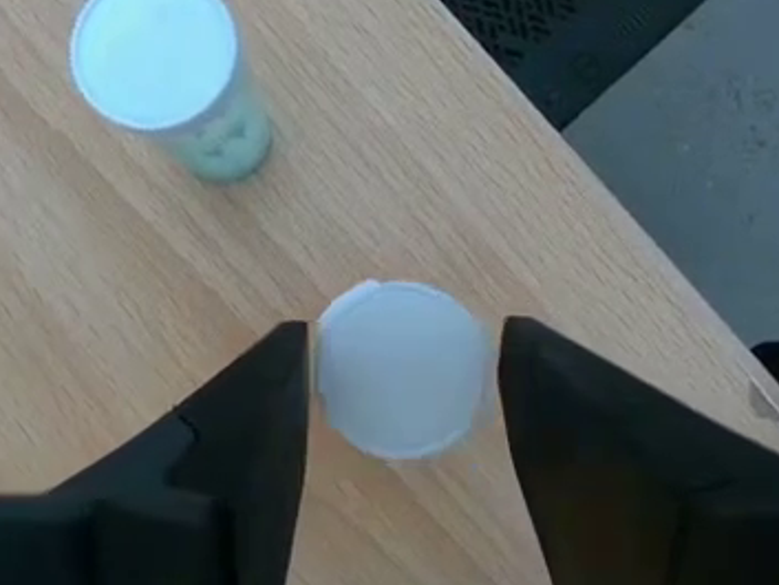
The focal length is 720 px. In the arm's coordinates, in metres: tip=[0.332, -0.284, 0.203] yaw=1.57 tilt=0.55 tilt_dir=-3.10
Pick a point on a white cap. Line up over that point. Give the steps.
White cap: pixel (396, 369)
Spot straight below the gripper: (410, 349)
Error right in the image ≈ -0.003 m
Error up in the image ≈ -0.003 m
Image right, in the arm's axes = (cos(yaw), sin(yaw)) = (cos(1.57), sin(1.57)) = (0.001, 1.000)
Image up, in the arm's axes = (-sin(yaw), cos(yaw)) = (-1.000, 0.001)
Move = error right × image right + error up × image up = -0.003 × (0.001, 1.000) + (-0.003) × (-1.000, 0.001) = (0.003, -0.003) m
New position = tip + move = (0.332, -0.284) + (0.003, -0.003) = (0.335, -0.287) m
Distance to move = √(0.003² + (-0.003)²) = 0.004 m
Already lined up (within 0.02 m)? 0.004 < 0.02, so yes
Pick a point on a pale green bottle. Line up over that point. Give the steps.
Pale green bottle: pixel (166, 60)
Spot straight below the gripper: (410, 349)
Error right in the image ≈ -0.038 m
Error up in the image ≈ 0.043 m
Image right, in the arm's axes = (cos(yaw), sin(yaw)) = (cos(1.57), sin(1.57)) = (0.001, 1.000)
Image up, in the arm's axes = (-sin(yaw), cos(yaw)) = (-1.000, 0.001)
Move = error right × image right + error up × image up = -0.038 × (0.001, 1.000) + 0.043 × (-1.000, 0.001) = (-0.043, -0.038) m
New position = tip + move = (0.332, -0.284) + (-0.043, -0.038) = (0.289, -0.322) m
Distance to move = √((-0.043)² + (-0.038)²) = 0.057 m
Already lined up (within 0.02 m)? 0.057 ≥ 0.02, so no
